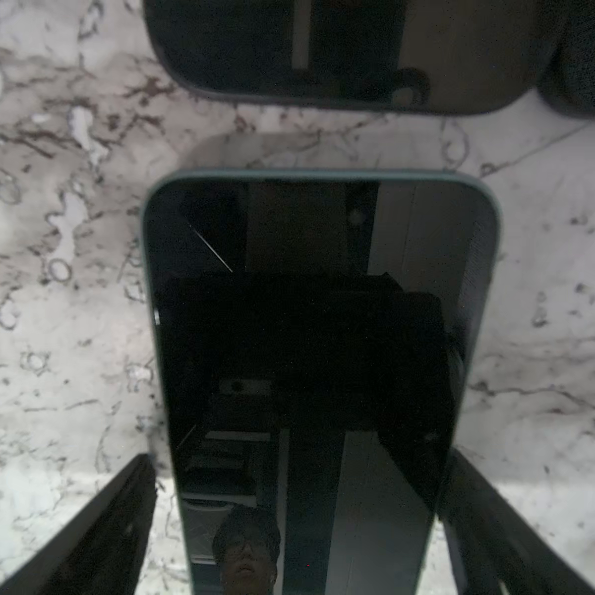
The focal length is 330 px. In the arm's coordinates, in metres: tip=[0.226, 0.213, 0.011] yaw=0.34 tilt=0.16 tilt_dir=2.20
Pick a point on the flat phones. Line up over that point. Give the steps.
Flat phones: pixel (336, 50)
Going straight down, the gripper lands at: (281, 475)
Gap right in the image: about 0.010 m
Gap up in the image: about 0.096 m
Image right, in the arm's axes = (cos(yaw), sin(yaw)) = (cos(0.34), sin(0.34)) = (0.943, 0.333)
Image up, in the arm's axes = (-sin(yaw), cos(yaw)) = (-0.333, 0.943)
Move = gap right * image right + gap up * image up = 0.010 * (0.943, 0.333) + 0.096 * (-0.333, 0.943) = (-0.023, 0.094) m
New position = tip + move = (0.226, 0.213) + (-0.023, 0.094) = (0.203, 0.307) m
Length of the move = sqrt((-0.023)^2 + 0.094^2) = 0.097 m
Lined up before the move (within 0.02 m)? 0.097 >= 0.02, so no
